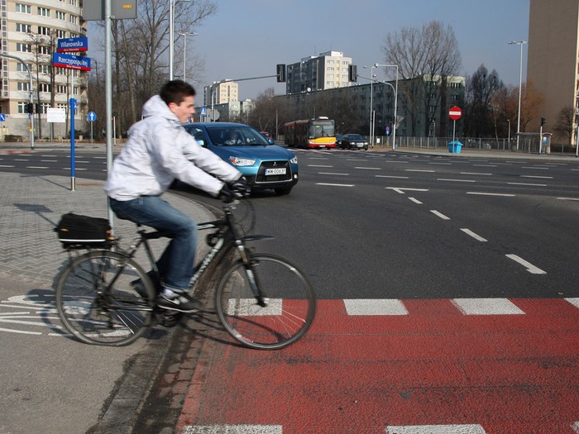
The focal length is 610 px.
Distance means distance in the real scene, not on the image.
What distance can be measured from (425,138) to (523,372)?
7687 centimetres

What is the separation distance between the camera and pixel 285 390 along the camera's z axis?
3.83 meters

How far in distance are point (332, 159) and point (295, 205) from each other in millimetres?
22540

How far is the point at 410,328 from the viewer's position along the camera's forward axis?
5.09 metres

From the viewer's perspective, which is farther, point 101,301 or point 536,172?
point 536,172

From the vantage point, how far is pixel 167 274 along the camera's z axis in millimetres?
4455

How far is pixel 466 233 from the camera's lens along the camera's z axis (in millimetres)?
10066

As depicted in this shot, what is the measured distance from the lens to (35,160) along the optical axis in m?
28.2

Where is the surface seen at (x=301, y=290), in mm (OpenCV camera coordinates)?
(87, 534, 4457)

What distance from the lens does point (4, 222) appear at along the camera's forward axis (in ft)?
32.2

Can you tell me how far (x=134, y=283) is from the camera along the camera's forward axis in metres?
4.45

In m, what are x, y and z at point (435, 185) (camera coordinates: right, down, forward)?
(4.45, -0.96, 18.69)

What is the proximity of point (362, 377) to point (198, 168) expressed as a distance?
5.97 ft

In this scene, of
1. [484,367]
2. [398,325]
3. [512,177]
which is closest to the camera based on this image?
[484,367]

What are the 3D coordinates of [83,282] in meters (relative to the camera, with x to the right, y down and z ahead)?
(-1.53, 0.49, 4.57)

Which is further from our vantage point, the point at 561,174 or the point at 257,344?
the point at 561,174

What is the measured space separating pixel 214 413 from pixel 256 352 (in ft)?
3.46

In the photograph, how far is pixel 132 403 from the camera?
11.7 ft

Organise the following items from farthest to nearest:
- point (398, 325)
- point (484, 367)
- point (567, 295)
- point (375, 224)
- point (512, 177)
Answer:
1. point (512, 177)
2. point (375, 224)
3. point (567, 295)
4. point (398, 325)
5. point (484, 367)

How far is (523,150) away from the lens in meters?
66.0

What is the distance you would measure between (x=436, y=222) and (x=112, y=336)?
776 centimetres

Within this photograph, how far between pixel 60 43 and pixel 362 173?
45.5ft

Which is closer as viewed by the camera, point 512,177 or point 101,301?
point 101,301
